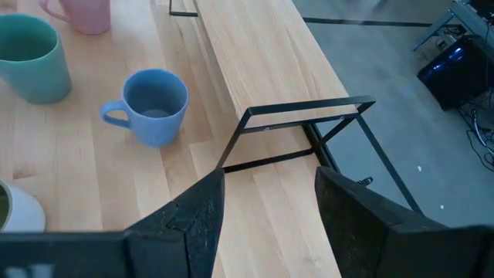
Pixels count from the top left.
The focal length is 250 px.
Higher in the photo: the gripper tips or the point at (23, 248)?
the gripper tips

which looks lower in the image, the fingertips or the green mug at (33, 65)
the fingertips

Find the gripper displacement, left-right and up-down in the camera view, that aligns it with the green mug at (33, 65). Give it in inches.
left 11.1 in, up 1.3 in

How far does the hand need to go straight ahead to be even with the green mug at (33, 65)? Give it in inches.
9.2 in

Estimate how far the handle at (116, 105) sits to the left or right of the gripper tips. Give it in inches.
left 7.1 in

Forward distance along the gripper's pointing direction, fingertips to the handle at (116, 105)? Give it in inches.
9.0 in

